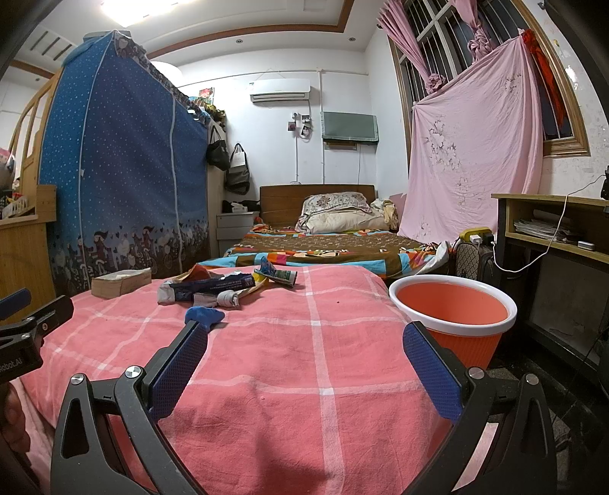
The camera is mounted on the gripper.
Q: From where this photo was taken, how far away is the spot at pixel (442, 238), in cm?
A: 145.7 cm
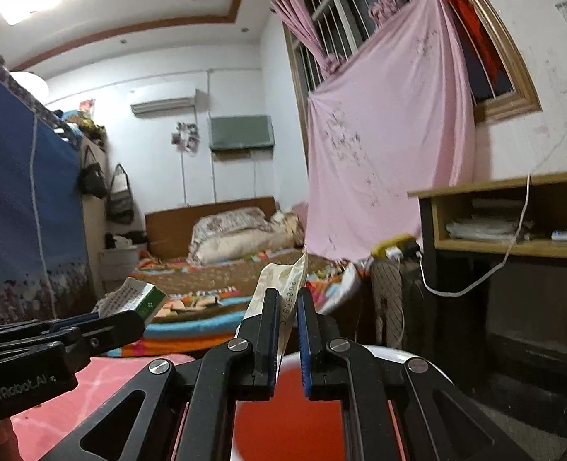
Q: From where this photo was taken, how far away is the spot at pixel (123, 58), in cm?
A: 227.4 cm
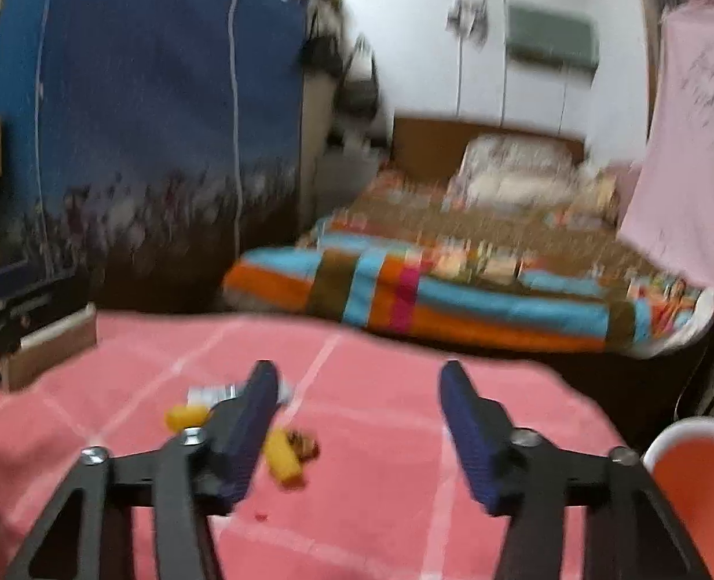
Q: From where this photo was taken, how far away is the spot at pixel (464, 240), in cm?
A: 113.8 cm
